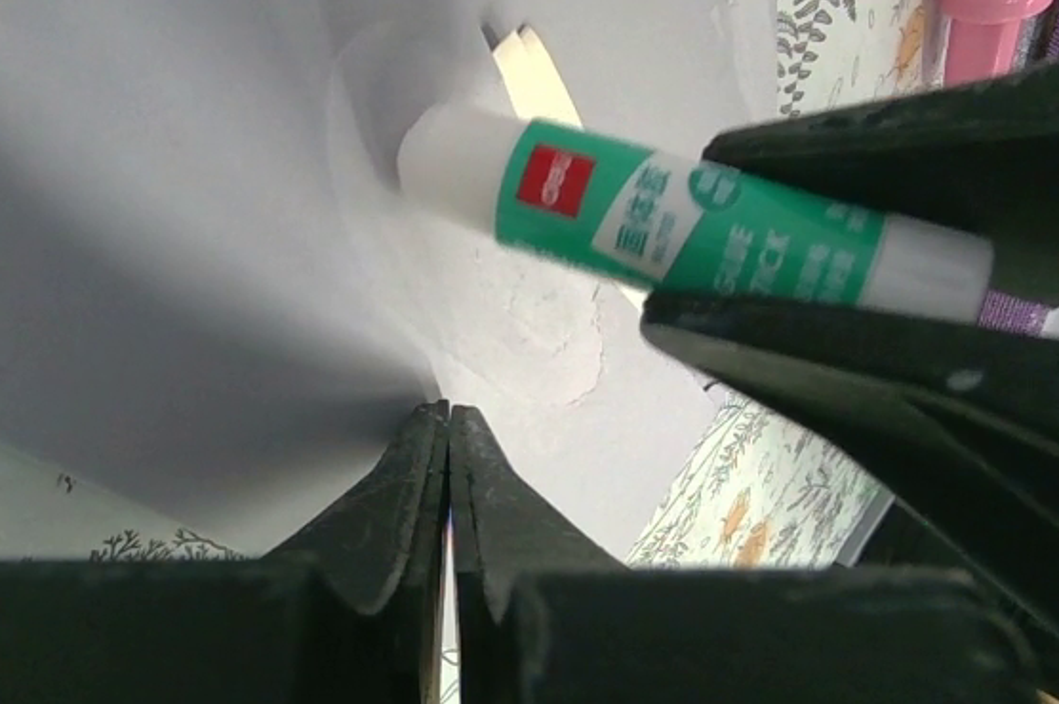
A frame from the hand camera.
* **the green glue stick grasp width:** 1.7 centimetres.
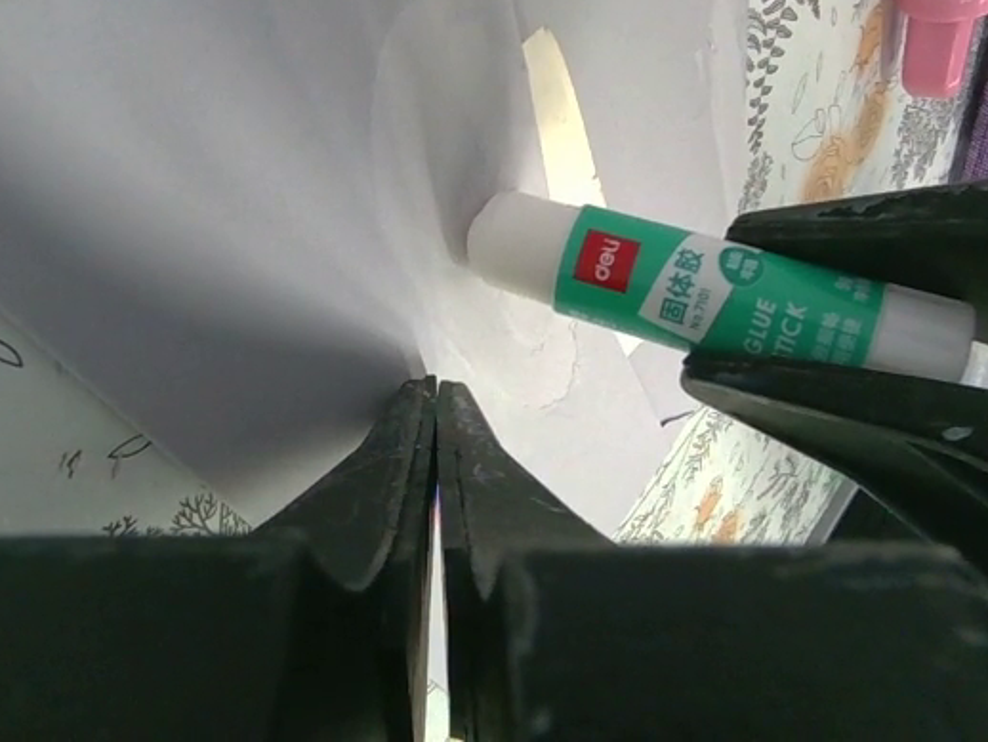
* **the glue stick grasp width:** 1.7 centimetres.
